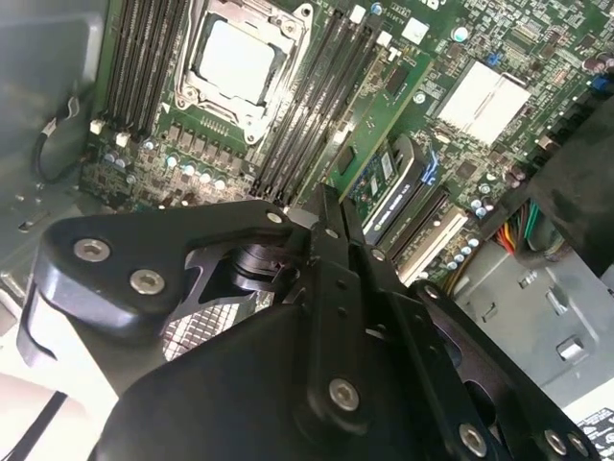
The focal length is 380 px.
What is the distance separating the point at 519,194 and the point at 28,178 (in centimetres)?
34.2

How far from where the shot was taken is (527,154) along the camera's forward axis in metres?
0.273

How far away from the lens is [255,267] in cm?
11.5

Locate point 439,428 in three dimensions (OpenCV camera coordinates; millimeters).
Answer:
(24, 36, 67)

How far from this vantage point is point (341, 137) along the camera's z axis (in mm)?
279

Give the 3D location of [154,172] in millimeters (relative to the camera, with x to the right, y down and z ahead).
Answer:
(-124, -45, 312)

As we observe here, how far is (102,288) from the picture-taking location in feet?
0.225

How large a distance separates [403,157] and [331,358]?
0.182 meters

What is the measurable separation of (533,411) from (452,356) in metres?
0.024

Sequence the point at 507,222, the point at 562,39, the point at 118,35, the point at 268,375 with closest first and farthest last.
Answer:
the point at 268,375
the point at 562,39
the point at 118,35
the point at 507,222

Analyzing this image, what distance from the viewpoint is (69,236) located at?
0.244ft

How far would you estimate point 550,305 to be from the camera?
233 mm

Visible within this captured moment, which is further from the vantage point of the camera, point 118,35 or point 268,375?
point 118,35

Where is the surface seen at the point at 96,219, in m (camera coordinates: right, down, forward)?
(-0.045, -0.002, 0.082)

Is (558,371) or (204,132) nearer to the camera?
(558,371)

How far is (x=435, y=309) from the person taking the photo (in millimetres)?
116

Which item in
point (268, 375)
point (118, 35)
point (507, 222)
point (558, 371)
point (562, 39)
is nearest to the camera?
point (268, 375)

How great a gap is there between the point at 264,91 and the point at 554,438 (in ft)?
0.800

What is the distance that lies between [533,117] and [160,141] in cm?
27.3

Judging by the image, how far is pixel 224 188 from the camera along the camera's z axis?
1.027 ft

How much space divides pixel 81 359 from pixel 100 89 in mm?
269

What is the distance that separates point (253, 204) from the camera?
120 millimetres
